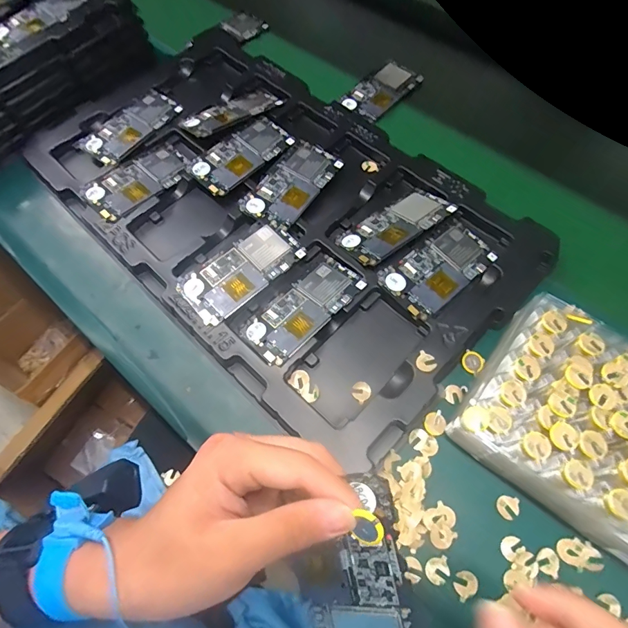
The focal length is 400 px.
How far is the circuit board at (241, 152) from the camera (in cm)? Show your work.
Endpoints: (201, 184), (279, 126)
Physical span ≈ 11.7 cm
Span in pixels = √((279 − 201)² + (184 − 126)²) = 97 px
Depth = focal length × physical span / span in pixels = 400 × 11.7 / 97 = 48.2 cm
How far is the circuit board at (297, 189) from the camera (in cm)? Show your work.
Endpoints: (322, 149), (256, 217)
Physical span ≈ 10.8 cm
Span in pixels = √((322 − 256)² + (217 − 149)²) = 95 px
Depth = focal length × physical span / span in pixels = 400 × 10.8 / 95 = 45.5 cm
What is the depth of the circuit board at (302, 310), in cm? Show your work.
Endpoints: (257, 351), (348, 267)
Physical span ≈ 12.2 cm
Span in pixels = √((348 − 257)² + (351 − 267)²) = 124 px
Depth = focal length × physical span / span in pixels = 400 × 12.2 / 124 = 39.4 cm
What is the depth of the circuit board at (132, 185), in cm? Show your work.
Endpoints: (94, 209), (190, 149)
Physical span ≈ 13.5 cm
Span in pixels = √((190 − 94)² + (209 − 149)²) = 113 px
Depth = focal length × physical span / span in pixels = 400 × 13.5 / 113 = 47.8 cm
